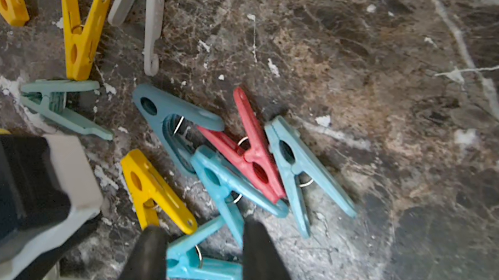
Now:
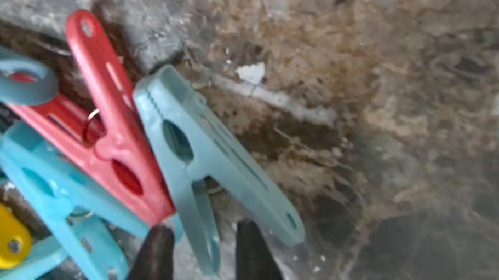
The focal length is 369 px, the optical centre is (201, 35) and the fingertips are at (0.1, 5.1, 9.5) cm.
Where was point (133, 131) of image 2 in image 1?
[264, 147]
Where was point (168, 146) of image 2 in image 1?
[282, 155]
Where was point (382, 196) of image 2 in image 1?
[402, 193]
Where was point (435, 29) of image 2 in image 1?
[415, 97]
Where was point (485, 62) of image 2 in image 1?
[444, 114]
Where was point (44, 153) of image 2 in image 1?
[216, 160]
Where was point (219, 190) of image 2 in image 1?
[309, 184]
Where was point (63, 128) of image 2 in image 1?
[228, 145]
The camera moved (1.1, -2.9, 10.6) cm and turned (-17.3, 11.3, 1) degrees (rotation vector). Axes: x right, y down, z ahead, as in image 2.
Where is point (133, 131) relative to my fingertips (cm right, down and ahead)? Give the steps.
Same point in image 1: (264, 147)
Lens distortion: small, but non-square pixels can throw off triangulation
Depth: about 9.5 cm
Right of the camera: about -1.7 cm
Down from the camera: about 2.3 cm
Offset = (right, down, depth) - fingertips = (-1.7, 2.3, 9.5) - (0.1, 5.1, 9.5) = (-1.8, -2.8, 0.0) cm
Would the fingertips close on that exact spot? no
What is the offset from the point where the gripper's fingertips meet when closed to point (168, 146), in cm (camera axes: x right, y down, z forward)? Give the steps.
Same point in image 1: (282, 155)
Lens distortion: small
Corrected for the turn = (282, 155) rotated by (17.3, -11.3, -1) degrees = (206, 37)
Parallax in y = 37 - 146 = -109 px
Pixels from centre = 37 - 35 = 2 px
Depth = (focal length * move down - pixels from centre * move ahead) / parallax = (369 * (-2.9) - 2 * 10.6) / (-109) = (-1070.1 - 21.2) / (-109) = -1091.3 / (-109) = 10.0 cm
Right of the camera: about -0.9 cm
Down from the camera: about 2.8 cm
Offset = (right, down, depth) - fingertips = (-0.9, 2.8, 10.0) - (0.1, 5.1, 9.5) = (-1.0, -2.3, 0.5) cm
Would the fingertips close on that exact spot? maybe
